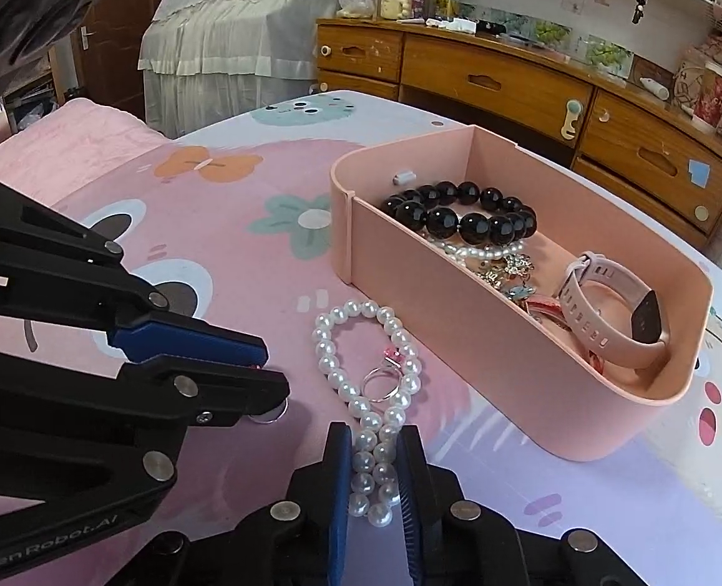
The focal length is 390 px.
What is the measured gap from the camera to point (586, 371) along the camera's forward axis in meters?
0.10

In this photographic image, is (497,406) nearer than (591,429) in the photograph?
No

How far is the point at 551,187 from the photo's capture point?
203 mm

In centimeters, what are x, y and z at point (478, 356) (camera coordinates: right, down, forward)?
(4.2, 2.2, 13.2)

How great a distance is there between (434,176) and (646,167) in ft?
2.12

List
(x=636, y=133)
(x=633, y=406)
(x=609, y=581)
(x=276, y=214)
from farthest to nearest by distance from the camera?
(x=636, y=133), (x=276, y=214), (x=633, y=406), (x=609, y=581)

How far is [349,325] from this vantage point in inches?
6.44

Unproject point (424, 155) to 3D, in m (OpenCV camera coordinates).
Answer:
(0.036, -0.082, 0.214)

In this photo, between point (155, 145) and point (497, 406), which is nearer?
point (497, 406)

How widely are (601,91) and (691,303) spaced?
0.67 metres

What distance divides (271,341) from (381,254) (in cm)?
5.8

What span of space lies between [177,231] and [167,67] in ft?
6.26

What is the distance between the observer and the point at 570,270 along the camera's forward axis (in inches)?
6.08

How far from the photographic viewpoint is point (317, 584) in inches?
2.20

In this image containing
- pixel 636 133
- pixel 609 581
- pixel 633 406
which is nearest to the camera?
pixel 609 581

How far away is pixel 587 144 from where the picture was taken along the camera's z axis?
65.2 cm

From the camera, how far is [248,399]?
0.378ft

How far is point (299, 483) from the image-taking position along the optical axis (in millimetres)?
82

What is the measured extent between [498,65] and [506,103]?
94 mm

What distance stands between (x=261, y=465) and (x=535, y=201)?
0.21 meters

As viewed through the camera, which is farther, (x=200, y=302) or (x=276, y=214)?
(x=276, y=214)

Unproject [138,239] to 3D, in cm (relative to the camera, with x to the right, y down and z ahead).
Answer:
(-14.0, -3.8, 21.3)

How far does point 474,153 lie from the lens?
23.7 cm
